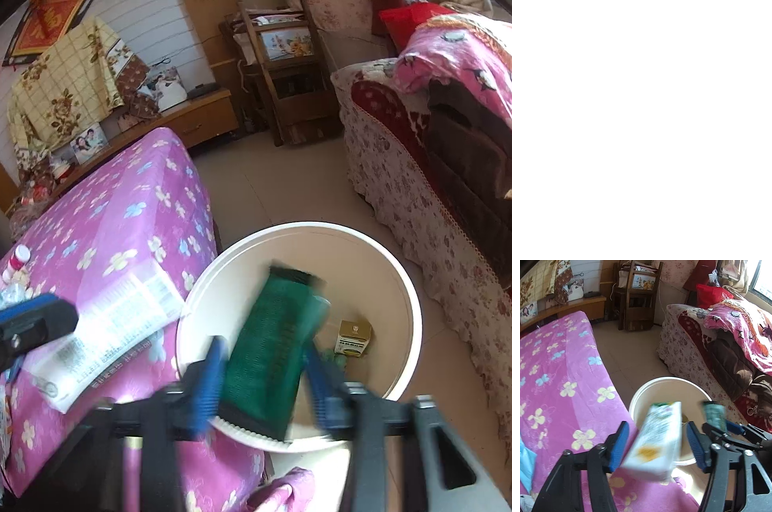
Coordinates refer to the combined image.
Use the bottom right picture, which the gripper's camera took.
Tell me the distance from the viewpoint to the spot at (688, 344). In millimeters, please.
618 mm
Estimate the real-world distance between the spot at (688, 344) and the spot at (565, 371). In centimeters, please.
60.9 cm
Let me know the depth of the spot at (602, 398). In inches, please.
7.9 in
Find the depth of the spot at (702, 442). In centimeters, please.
7.2 cm
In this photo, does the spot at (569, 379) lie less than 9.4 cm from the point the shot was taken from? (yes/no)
no
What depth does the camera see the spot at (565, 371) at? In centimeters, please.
22.6 cm
